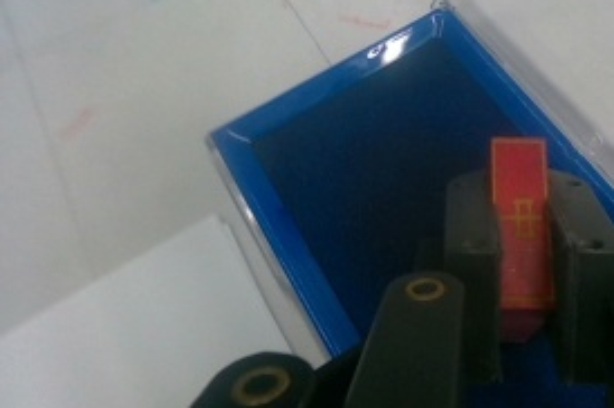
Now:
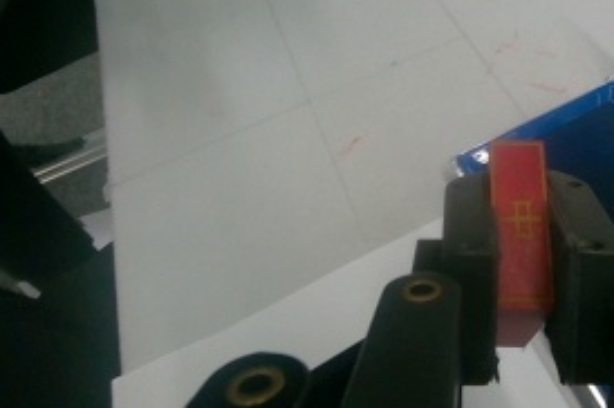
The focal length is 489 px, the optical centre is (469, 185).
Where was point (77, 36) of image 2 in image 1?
out of view
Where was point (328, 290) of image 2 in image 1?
[20, 347]
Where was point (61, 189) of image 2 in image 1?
out of view
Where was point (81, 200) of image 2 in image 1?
out of view
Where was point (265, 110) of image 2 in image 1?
out of view
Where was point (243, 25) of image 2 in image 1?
out of view
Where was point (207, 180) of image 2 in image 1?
out of view
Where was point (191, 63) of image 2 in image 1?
out of view
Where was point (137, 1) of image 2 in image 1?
out of view
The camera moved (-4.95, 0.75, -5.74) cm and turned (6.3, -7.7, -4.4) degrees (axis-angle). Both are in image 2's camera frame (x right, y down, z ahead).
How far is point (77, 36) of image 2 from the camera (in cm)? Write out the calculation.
Same point in image 1: out of view, so can't triangulate
Estimated depth ≈ 124.5 cm
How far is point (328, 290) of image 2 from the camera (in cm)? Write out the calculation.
Same point in image 1: (20, 347)
Lens distortion: small
With the camera's turn undone = (20, 347) rotated by (-6.3, 7.7, 4.4) degrees = (103, 357)
Disparity in x = 103 - 328 = -225 px
Pixels from centre = 103 - 469 = -366 px
Depth = (focal length · move right - pixels from centre · move ahead) / disparity = (489 · (-4.95) - (-366) · (-5.74)) / (-225) = (-2420.55 - 2100.84) / (-225) = -4521.39 / (-225) = 20.1 cm
